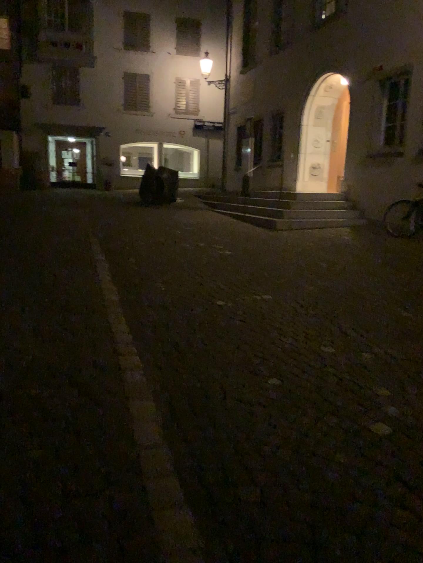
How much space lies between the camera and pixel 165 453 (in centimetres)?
216

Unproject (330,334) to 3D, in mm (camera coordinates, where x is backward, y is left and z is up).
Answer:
(-3781, -966, -476)

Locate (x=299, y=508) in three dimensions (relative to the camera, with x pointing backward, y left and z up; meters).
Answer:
(-1.85, -0.35, -0.92)

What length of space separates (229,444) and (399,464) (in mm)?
782

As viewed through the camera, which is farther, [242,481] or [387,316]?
[387,316]

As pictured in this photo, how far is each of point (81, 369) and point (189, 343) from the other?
34.6 inches

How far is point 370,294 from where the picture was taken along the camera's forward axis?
16.1ft

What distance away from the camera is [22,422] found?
7.60 feet

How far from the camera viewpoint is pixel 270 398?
2730mm

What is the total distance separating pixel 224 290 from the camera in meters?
4.84

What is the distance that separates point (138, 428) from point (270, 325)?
185 centimetres

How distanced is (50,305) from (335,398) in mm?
2558

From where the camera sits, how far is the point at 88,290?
15.0 feet

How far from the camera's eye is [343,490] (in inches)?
76.1

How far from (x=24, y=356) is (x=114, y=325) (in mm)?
843

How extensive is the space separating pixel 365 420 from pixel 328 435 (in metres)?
0.28

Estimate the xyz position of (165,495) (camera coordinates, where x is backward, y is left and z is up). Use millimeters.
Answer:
(-1908, 185, -894)

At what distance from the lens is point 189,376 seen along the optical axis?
299 cm

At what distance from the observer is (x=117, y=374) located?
2908 mm
